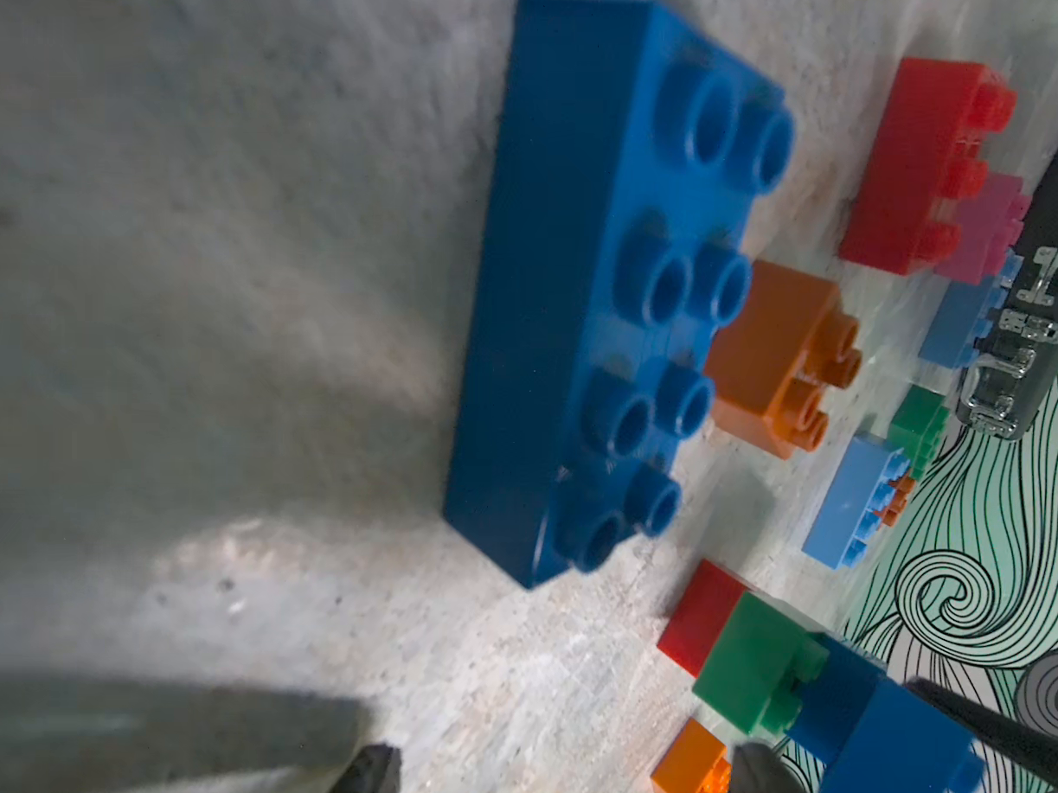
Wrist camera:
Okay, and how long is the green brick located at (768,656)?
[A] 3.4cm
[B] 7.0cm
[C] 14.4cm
A
